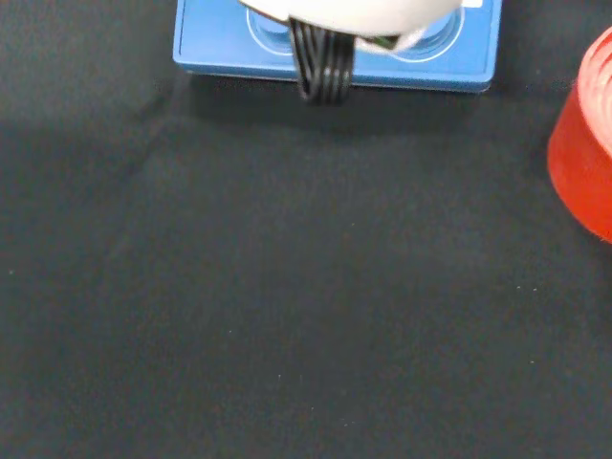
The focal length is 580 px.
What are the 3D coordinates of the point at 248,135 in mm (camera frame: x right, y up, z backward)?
(-32, 50, -308)

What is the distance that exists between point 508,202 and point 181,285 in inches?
6.29

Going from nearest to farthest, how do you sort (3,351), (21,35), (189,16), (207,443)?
(207,443)
(3,351)
(189,16)
(21,35)

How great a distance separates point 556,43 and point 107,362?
0.905ft

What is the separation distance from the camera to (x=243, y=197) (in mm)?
294

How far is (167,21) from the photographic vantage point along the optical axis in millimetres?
342

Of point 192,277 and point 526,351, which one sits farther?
point 192,277

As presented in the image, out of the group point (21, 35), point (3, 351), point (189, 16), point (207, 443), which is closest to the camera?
point (207, 443)

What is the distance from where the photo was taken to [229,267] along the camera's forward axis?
0.913ft

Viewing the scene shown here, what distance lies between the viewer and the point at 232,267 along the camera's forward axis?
278 millimetres

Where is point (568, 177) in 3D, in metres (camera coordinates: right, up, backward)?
(0.114, 0.023, -0.260)

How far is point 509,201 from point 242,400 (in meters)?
0.153

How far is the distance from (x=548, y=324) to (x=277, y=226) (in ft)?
0.425

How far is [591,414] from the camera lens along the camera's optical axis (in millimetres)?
236

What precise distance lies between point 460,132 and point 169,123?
0.153 metres

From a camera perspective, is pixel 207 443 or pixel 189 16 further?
pixel 189 16

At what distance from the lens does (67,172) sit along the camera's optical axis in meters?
0.309

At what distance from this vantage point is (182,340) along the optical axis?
26.5 centimetres

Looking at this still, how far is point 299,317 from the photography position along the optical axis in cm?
26.4

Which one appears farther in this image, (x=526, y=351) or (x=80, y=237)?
(x=80, y=237)

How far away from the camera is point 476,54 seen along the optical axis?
0.289m

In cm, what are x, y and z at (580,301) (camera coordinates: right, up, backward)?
(11.8, -3.1, -25.5)

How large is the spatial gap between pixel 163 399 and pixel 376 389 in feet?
0.302
